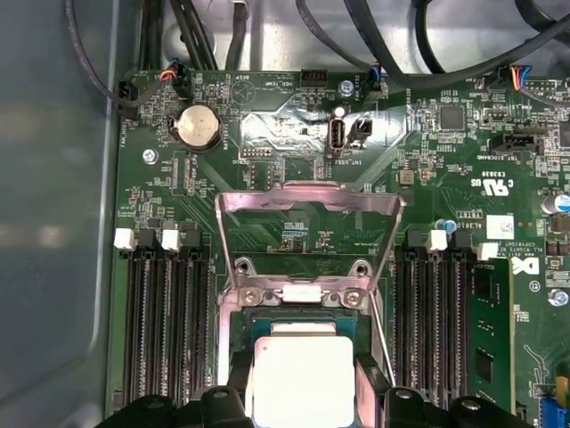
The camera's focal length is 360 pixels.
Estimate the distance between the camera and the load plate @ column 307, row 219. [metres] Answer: 0.168
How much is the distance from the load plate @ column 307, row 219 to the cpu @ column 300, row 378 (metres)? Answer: 0.070
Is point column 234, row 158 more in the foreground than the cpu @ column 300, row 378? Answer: no
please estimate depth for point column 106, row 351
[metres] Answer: 0.163
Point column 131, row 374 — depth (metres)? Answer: 0.162
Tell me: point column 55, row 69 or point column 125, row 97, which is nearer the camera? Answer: point column 55, row 69
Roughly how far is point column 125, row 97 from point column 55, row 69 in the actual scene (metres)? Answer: 0.037
